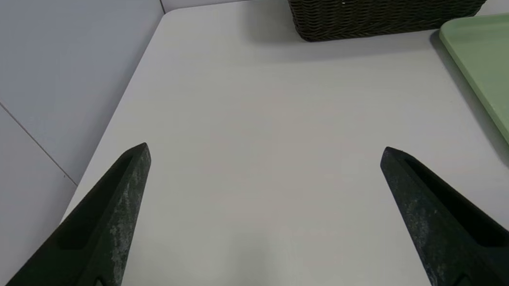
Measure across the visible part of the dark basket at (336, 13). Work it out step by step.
Actual size: about 23.6 cm
Edges: (292, 15), (473, 15)
Size in the image = 473 - 292 = 181 px
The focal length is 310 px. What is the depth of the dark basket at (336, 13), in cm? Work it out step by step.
Depth = focal length * actual size / size in the image = 310 * 23.6 / 181 = 40.4 cm
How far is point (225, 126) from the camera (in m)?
0.355
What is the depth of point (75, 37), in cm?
35.5
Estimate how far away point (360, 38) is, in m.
0.431
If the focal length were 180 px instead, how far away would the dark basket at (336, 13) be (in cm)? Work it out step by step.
Depth = focal length * actual size / size in the image = 180 * 23.6 / 181 = 23.5 cm
